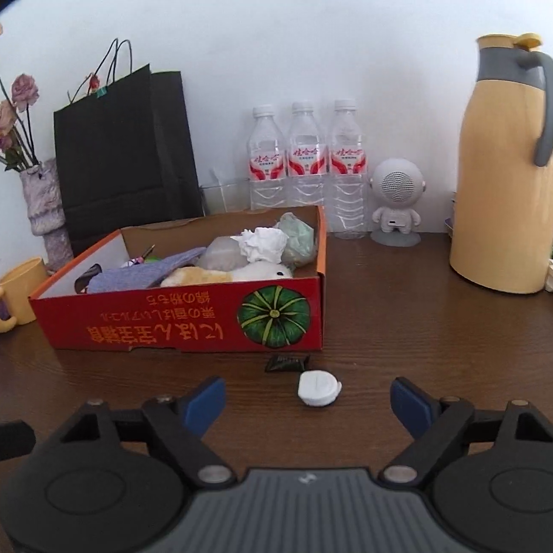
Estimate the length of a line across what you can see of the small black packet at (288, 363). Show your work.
Actual size ≈ 3.5 cm
Edge pixels: (266, 363), (309, 363)
Size in the image = 309 − 266 = 43 px
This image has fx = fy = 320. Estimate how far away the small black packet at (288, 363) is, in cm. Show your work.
Depth = focal length × actual size / size in the image = 320 × 3.5 / 43 = 26.0 cm
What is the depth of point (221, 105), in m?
0.451
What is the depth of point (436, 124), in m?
0.436
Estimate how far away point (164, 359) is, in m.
0.271
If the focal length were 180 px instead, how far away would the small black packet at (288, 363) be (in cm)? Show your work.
Depth = focal length × actual size / size in the image = 180 × 3.5 / 43 = 14.7 cm
